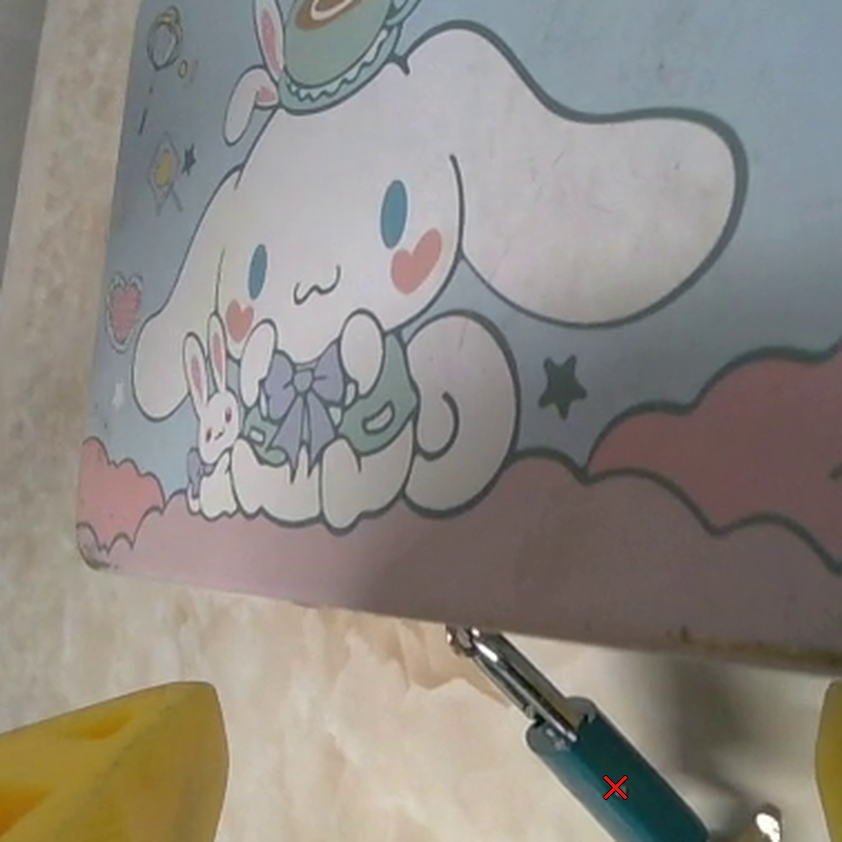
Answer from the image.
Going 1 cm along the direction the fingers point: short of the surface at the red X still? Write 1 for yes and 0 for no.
1
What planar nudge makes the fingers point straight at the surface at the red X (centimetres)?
right by 1.4, down by 3.4
